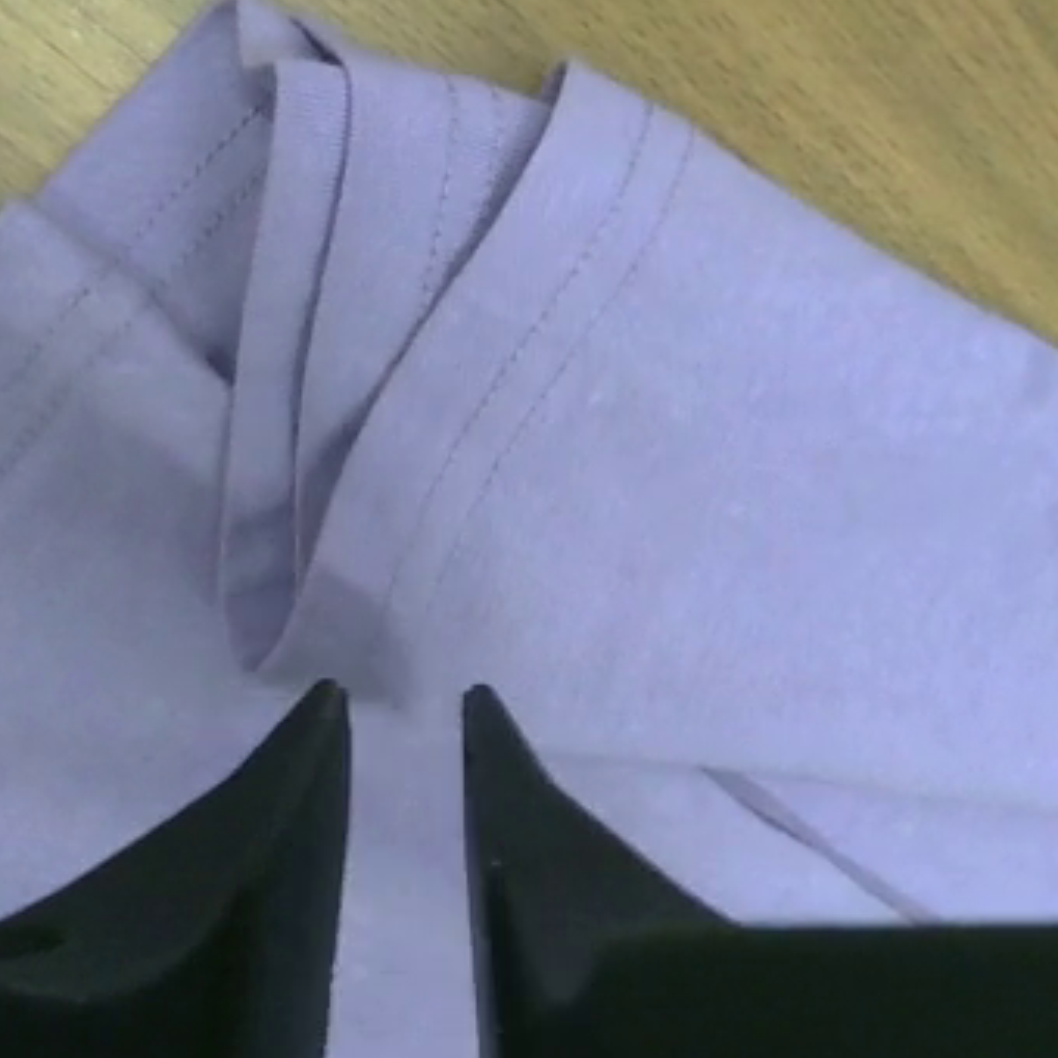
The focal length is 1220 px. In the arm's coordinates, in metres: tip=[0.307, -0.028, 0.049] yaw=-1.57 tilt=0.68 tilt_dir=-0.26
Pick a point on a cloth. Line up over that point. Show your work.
Cloth: at (412, 384)
Where the gripper would land: (368, 654)
Error right in the image ≈ 0.007 m
Error up in the image ≈ 0.039 m
Image right, in the arm's axes = (cos(yaw), sin(yaw)) = (cos(-1.57), sin(-1.57)) = (0.001, -1.000)
Image up, in the arm's axes = (-sin(yaw), cos(yaw)) = (1.000, 0.001)
Move = error right × image right + error up × image up = 0.007 × (0.001, -1.000) + 0.039 × (1.000, 0.001) = (0.039, -0.007) m
New position = tip + move = (0.307, -0.028) + (0.039, -0.007) = (0.346, -0.035) m
Length of the move = √(0.039² + (-0.007)²) = 0.040 m
Lined up before moving (within 0.02 m)? 0.040 ≥ 0.02, so no
